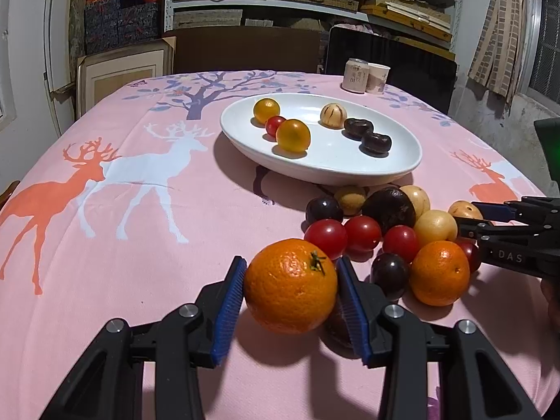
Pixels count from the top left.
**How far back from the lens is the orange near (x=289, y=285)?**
0.099 m.

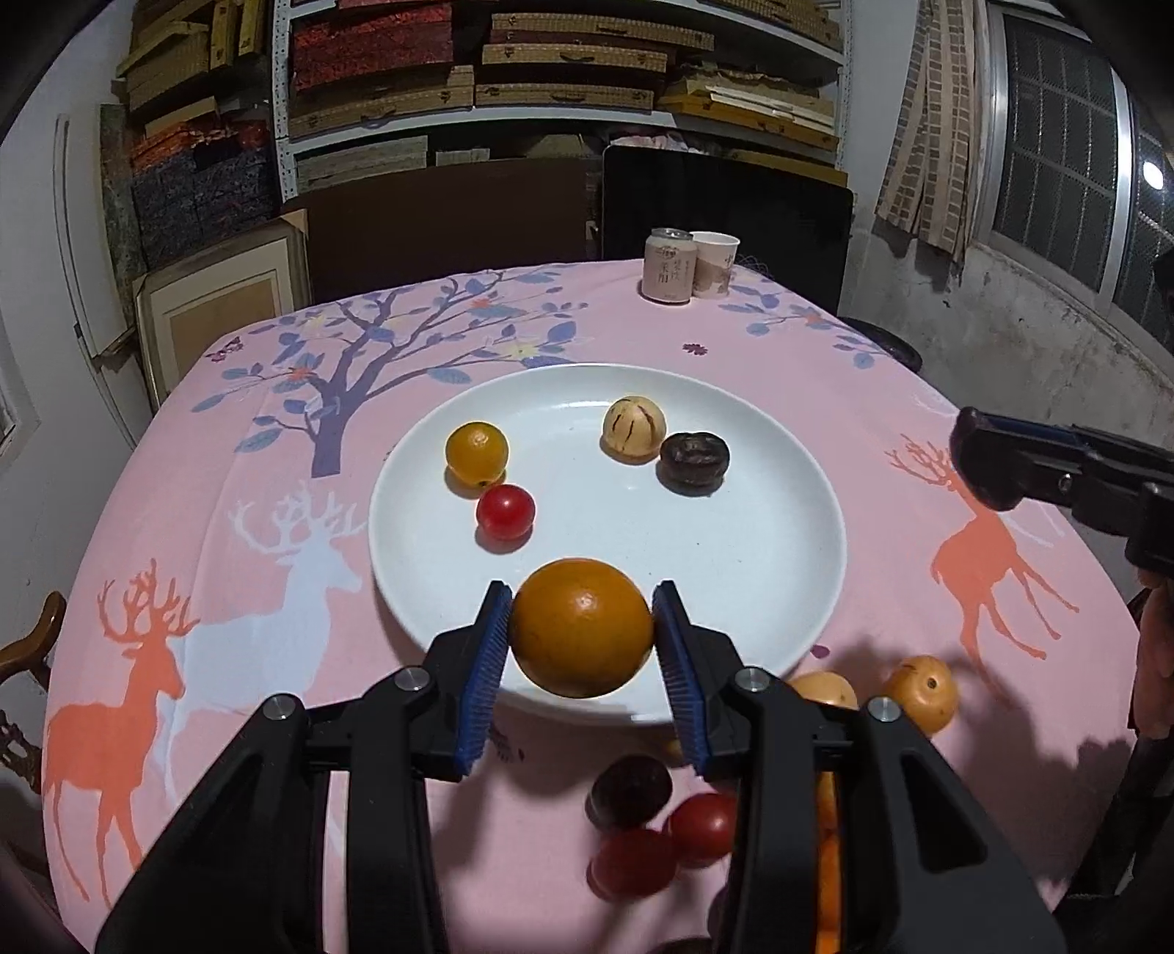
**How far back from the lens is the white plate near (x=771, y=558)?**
0.232 m.

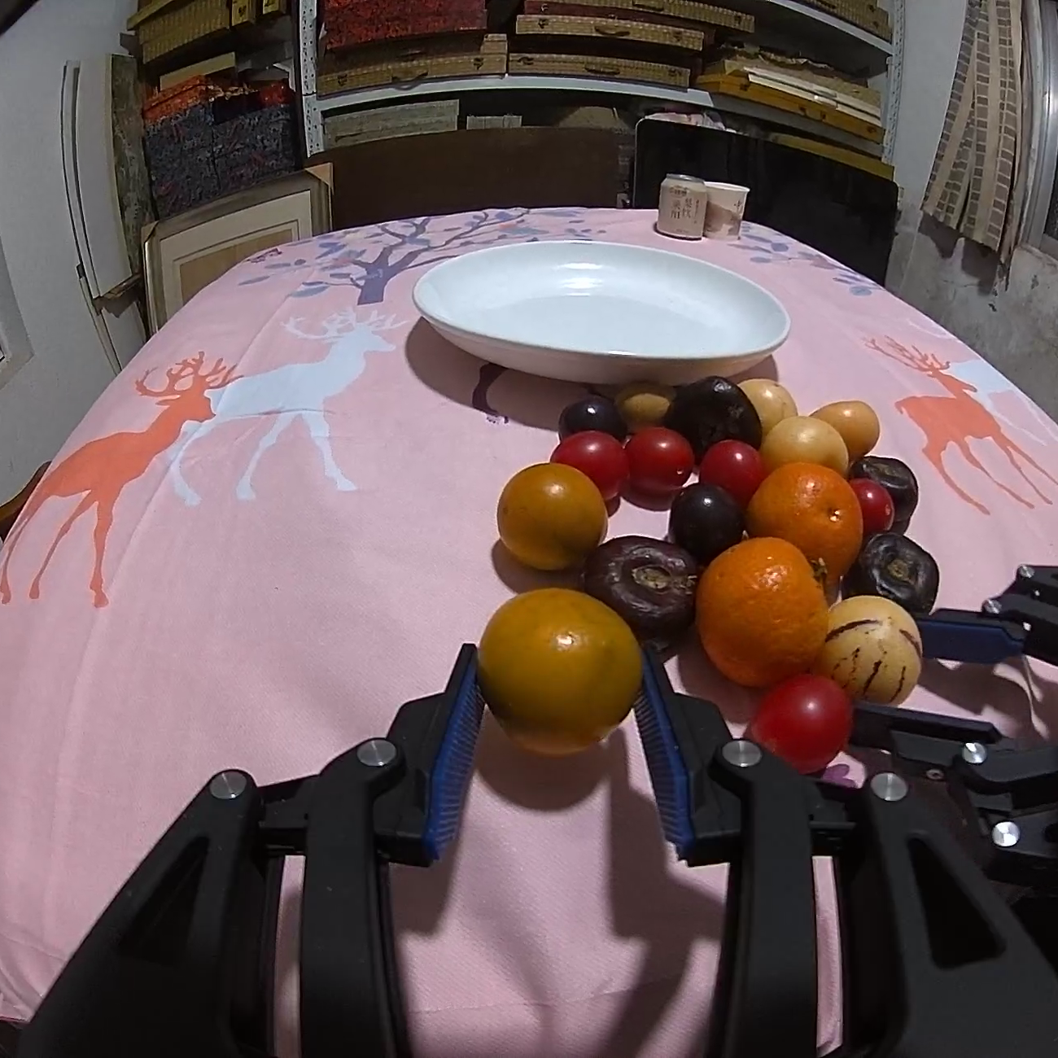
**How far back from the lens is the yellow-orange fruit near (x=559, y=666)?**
0.097 m.

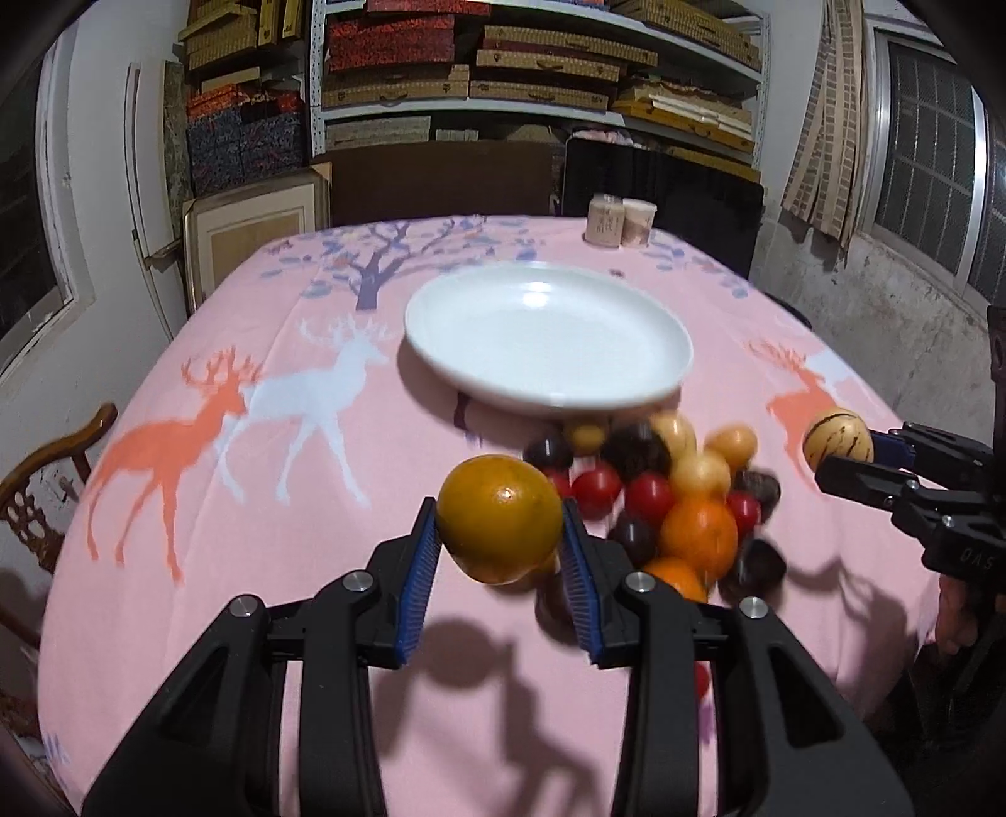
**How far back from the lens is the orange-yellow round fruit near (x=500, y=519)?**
0.096 m.

